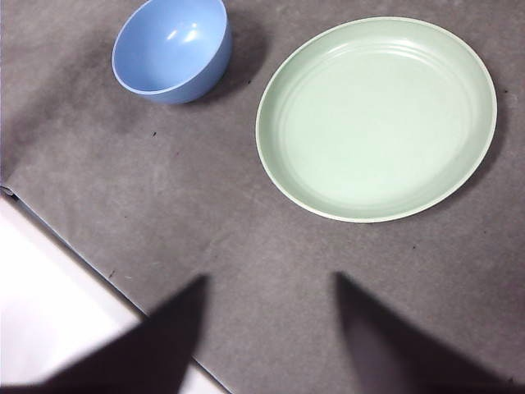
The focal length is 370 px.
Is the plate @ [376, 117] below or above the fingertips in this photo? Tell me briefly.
The plate @ [376, 117] appears above the fingertips in the photo.
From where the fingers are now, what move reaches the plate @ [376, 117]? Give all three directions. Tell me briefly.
Travel 9.9 cm right, 1.6 cm up and 24.1 cm forward.
